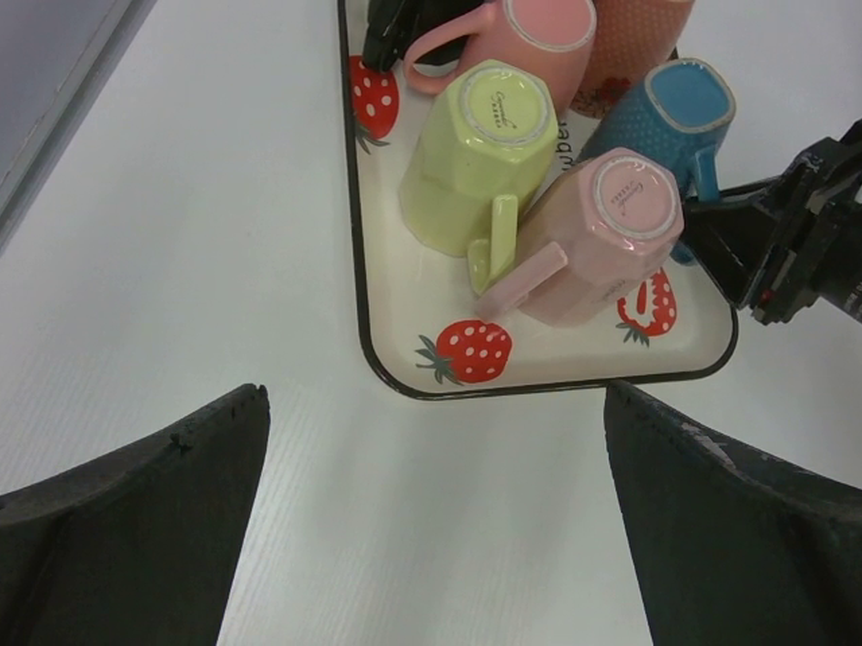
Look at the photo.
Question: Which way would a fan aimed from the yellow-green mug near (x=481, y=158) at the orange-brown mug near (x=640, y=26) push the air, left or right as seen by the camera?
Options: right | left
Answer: right

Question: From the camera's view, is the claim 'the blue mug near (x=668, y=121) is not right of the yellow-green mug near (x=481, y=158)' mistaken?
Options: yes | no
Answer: yes

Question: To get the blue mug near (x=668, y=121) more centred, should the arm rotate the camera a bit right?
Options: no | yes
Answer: yes

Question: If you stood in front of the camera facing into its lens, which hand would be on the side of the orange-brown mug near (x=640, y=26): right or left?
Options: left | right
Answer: left

